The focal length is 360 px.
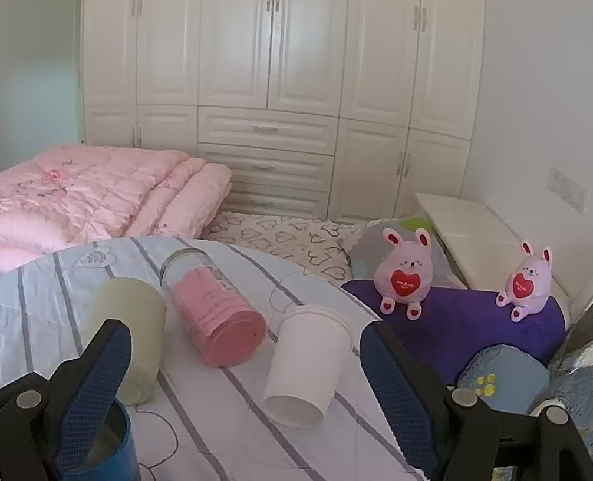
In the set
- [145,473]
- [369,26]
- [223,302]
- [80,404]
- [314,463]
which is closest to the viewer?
[80,404]

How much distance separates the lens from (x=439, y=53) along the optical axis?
1664 millimetres

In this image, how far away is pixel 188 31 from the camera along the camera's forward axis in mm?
1689

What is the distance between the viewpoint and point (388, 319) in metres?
0.686

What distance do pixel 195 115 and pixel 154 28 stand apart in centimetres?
57.7

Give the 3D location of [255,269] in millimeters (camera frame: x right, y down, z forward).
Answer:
(-55, 39, 487)

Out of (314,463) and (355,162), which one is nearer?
(314,463)

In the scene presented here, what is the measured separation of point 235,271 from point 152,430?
0.257 m

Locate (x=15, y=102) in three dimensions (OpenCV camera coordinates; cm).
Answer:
(-221.7, -112.9, 212.3)

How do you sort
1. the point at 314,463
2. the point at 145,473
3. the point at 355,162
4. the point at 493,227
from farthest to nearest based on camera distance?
the point at 355,162, the point at 493,227, the point at 314,463, the point at 145,473

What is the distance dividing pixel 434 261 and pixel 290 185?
1.116 metres

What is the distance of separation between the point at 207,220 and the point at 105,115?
1.262 metres

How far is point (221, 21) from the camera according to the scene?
5.460 feet

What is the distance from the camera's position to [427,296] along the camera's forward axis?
28.01 inches

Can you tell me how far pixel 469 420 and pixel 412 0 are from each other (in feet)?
6.748

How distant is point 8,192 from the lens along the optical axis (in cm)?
96.3

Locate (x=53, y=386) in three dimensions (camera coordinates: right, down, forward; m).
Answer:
(-0.059, 0.038, 0.071)

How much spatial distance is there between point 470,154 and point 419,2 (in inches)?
34.56

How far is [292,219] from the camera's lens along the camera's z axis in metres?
1.657

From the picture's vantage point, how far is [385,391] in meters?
0.096

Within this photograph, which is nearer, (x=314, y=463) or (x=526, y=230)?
(x=314, y=463)

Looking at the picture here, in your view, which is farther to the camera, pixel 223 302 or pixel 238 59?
pixel 238 59

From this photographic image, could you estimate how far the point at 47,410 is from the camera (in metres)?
0.062
